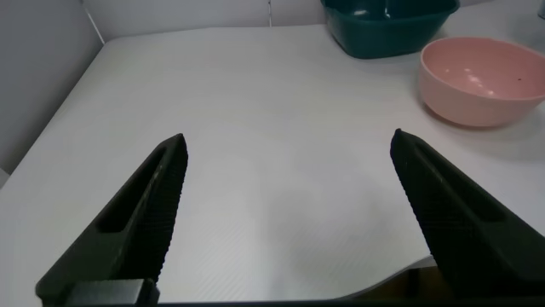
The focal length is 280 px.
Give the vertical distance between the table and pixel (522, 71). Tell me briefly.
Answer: It's 49 millimeters up.
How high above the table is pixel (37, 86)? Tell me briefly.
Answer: Its height is 36 millimeters.
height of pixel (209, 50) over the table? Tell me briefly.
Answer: It's 0 millimeters up.
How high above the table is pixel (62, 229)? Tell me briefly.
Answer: Its height is 0 millimeters.
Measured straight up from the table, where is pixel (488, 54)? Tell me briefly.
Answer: Its height is 56 millimeters.
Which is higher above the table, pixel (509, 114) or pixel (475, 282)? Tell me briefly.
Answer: Pixel (475, 282) is higher.
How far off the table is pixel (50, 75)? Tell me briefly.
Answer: It's 33 millimeters up.
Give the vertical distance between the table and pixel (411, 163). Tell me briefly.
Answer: Its height is 174 millimeters.
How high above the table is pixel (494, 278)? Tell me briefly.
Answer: It's 184 millimeters up.
